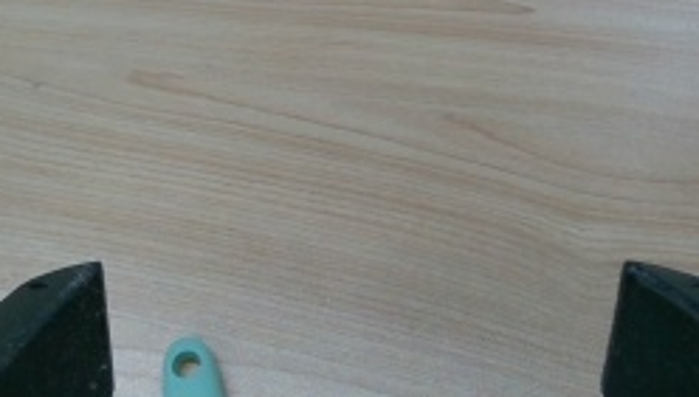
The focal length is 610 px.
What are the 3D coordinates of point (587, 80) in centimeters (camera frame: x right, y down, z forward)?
(8.2, -4.0, 22.2)

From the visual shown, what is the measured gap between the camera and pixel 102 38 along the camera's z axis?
9.40 inches

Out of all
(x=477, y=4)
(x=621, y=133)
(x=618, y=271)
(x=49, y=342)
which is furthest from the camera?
(x=477, y=4)

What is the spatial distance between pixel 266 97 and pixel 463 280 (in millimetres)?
95

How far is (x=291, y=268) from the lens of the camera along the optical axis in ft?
0.601

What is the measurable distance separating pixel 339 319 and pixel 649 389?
0.320 ft

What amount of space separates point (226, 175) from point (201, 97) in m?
0.037

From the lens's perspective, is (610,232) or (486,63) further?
(486,63)

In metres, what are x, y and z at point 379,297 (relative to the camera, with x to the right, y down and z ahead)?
(0.008, 0.029, 0.178)

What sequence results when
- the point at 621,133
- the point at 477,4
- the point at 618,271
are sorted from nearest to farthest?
the point at 618,271, the point at 621,133, the point at 477,4

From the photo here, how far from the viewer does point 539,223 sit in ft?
0.627

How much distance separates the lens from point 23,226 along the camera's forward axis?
19.2 centimetres

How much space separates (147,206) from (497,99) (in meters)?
0.123

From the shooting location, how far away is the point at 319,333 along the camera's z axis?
0.172m

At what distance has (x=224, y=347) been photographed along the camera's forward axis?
17.0cm

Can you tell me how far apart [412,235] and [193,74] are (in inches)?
4.05

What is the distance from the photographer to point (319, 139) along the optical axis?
0.210 m

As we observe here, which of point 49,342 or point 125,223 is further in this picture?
point 125,223

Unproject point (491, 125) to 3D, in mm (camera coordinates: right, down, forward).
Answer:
(47, -24, 212)

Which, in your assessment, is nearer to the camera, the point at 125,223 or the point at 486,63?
the point at 125,223

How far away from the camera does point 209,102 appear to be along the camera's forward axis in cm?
21.9

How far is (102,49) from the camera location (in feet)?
0.773

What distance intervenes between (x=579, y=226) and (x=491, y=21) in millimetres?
90
